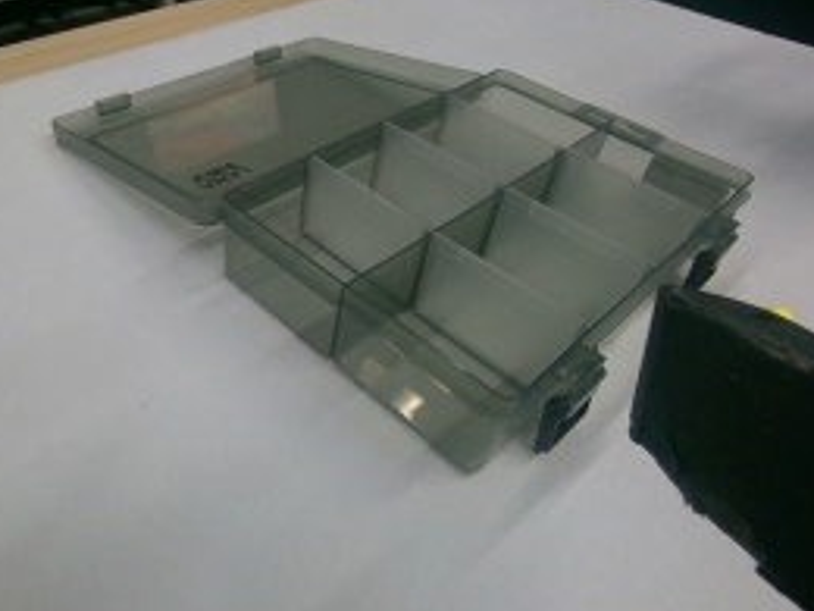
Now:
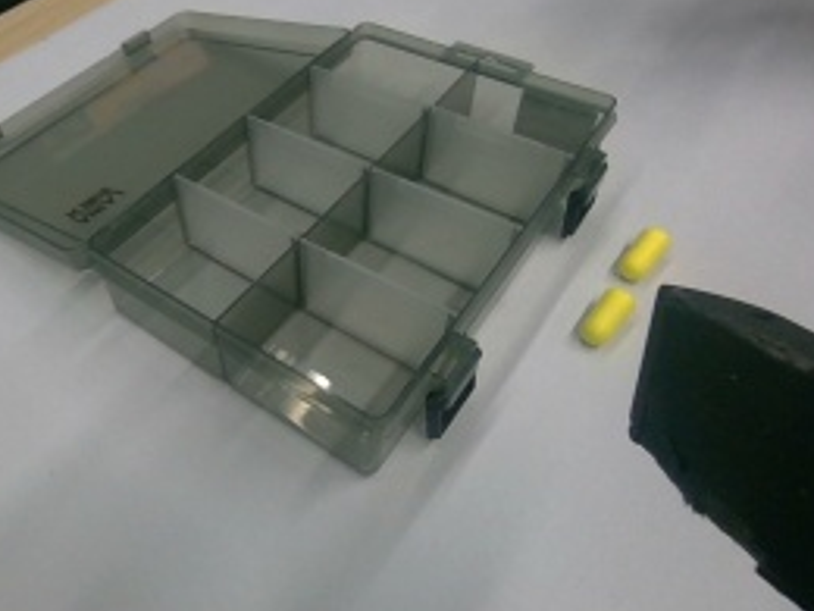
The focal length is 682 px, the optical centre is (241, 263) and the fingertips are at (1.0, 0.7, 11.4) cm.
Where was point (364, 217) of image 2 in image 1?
[484, 238]
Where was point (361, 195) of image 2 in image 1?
[488, 213]
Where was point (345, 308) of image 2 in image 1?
[457, 317]
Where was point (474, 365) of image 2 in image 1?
[596, 384]
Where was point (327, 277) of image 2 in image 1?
[450, 276]
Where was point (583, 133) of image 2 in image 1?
[713, 203]
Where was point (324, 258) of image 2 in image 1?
[454, 254]
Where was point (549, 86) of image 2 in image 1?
[682, 155]
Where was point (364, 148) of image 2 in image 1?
[498, 171]
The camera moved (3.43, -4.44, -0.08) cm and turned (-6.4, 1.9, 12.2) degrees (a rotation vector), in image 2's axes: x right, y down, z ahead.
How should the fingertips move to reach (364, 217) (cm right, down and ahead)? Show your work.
Same point in image 1: (484, 238)
Lens distortion: small
Corrected for the turn = (484, 238) rotated by (6.4, -1.9, -12.2) degrees = (443, 113)
Shift in y = 113 − 217 = -104 px
Pixels from centre = 113 − 263 = -150 px
Depth = (focal length × move down − pixels from centre × move ahead) ÷ shift = (682 × (-4.44) − (-150) × (-0.08)) ÷ (-104) = (-3028.08 − 12) ÷ (-104) = -3040.08 ÷ (-104) = 29.2 cm
Right of the camera = (x − centre x) × depth ÷ focal length = (364 − 241) × 29.2 ÷ 682 = 5.3 cm
Down from the camera = (y − centre y) × depth ÷ focal length = (217 − 263) × 29.2 ÷ 682 = -2.0 cm
From the fingertips = (right, down, depth) − fingertips = (5.3, -2.0, 29.2) − (1.0, 0.7, 11.4) = (4.3, -2.7, 17.8) cm
Would closing now pinch that exact spot? no
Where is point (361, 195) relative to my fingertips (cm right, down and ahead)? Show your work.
Same point in image 1: (488, 213)
Lens distortion: small
Corrected for the turn = (488, 213) rotated by (6.4, -1.9, -12.2) degrees = (443, 88)
Shift in y = 88 − 195 = -107 px
Pixels from centre = 88 − 263 = -175 px
Depth = (focal length × move down − pixels from centre × move ahead) ÷ shift = (682 × (-4.44) − (-175) × (-0.08)) ÷ (-107) = (-3028.08 − 14) ÷ (-107) = -3042.08 ÷ (-107) = 28.4 cm
Right of the camera = (x − centre x) × depth ÷ focal length = (361 − 241) × 28.4 ÷ 682 = 5.0 cm
Down from the camera = (y − centre y) × depth ÷ focal length = (195 − 263) × 28.4 ÷ 682 = -2.8 cm
From the fingertips = (right, down, depth) − fingertips = (5.0, -2.8, 28.4) − (1.0, 0.7, 11.4) = (4.0, -3.5, 17.0) cm
Would closing now pinch that exact spot? no
